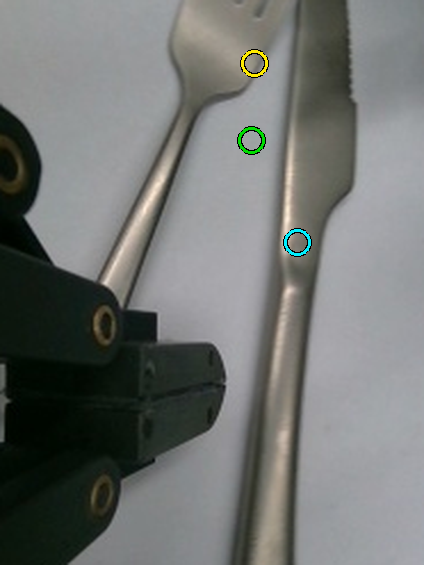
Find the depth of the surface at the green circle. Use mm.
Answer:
roughly 128 millimetres
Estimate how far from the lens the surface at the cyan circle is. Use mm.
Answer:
roughly 126 millimetres
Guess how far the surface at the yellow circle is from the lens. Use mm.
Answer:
roughly 131 millimetres
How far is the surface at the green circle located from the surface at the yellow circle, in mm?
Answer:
roughly 20 millimetres
